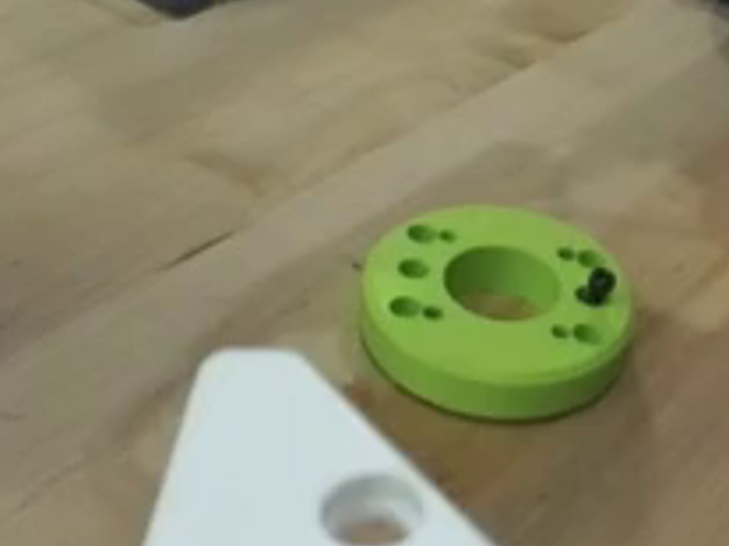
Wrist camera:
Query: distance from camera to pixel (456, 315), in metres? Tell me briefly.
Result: From the lens, pixel (456, 315) is about 0.40m away.
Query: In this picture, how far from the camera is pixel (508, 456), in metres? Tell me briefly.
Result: The distance from the camera to pixel (508, 456) is 0.38m.
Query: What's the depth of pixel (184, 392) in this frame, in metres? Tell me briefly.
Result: Looking through the camera, pixel (184, 392) is about 0.39m away.
